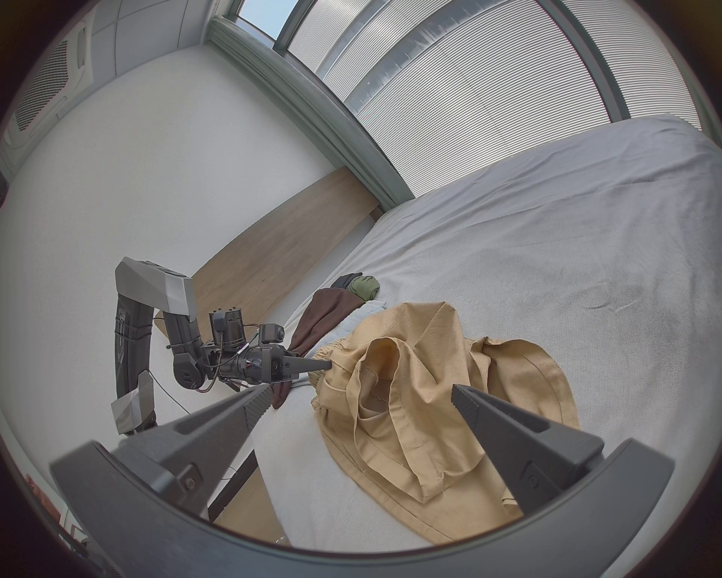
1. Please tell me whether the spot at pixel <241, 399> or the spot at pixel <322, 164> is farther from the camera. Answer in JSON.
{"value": "spot at pixel <322, 164>"}
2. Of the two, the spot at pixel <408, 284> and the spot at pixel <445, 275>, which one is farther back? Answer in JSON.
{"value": "spot at pixel <408, 284>"}
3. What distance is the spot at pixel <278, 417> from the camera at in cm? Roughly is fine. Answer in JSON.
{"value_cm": 40}
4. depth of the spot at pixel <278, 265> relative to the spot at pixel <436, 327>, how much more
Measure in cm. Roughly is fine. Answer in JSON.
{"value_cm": 70}
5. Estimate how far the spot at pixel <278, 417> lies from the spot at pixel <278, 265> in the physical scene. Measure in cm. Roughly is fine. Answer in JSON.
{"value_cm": 74}
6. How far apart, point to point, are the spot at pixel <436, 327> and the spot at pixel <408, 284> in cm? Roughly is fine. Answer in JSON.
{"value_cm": 23}
